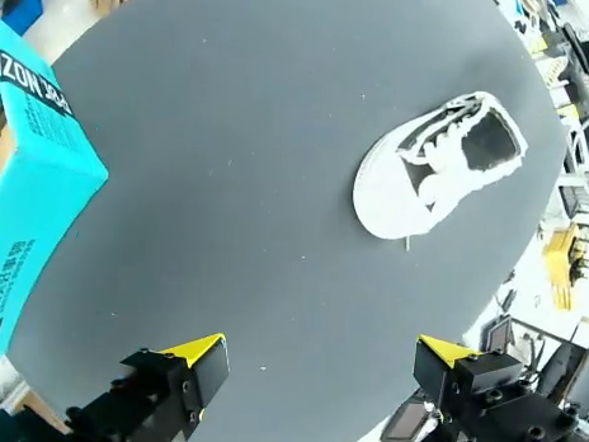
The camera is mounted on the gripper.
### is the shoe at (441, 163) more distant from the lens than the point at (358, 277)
no

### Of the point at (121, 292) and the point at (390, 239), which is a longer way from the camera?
the point at (390, 239)

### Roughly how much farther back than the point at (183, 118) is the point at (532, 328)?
33.5 inches

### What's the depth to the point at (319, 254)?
10.7 inches

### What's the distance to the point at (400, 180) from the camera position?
9.4 inches

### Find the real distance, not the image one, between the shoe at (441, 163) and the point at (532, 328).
69.5 inches

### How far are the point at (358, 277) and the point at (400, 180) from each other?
4.5 inches

